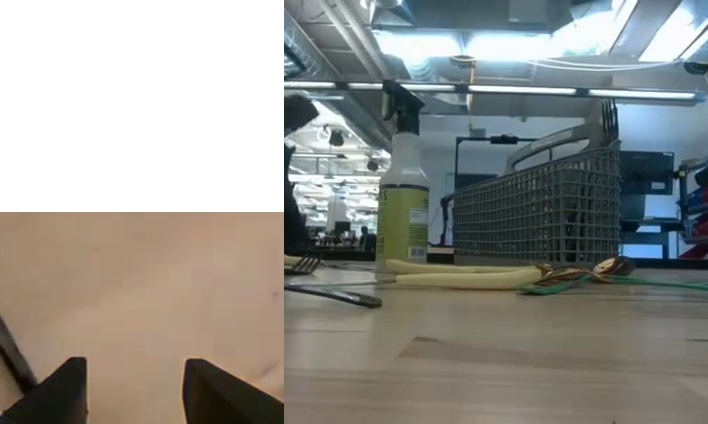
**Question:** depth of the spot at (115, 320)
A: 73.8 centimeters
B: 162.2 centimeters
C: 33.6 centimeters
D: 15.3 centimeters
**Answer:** D: 15.3 centimeters

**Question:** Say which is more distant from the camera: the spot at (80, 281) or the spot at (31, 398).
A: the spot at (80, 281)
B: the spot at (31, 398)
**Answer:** A: the spot at (80, 281)

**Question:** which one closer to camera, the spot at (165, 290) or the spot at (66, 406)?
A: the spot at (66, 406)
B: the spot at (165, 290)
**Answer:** A: the spot at (66, 406)

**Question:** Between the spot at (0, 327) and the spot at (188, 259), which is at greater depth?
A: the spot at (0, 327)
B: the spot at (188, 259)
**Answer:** B: the spot at (188, 259)

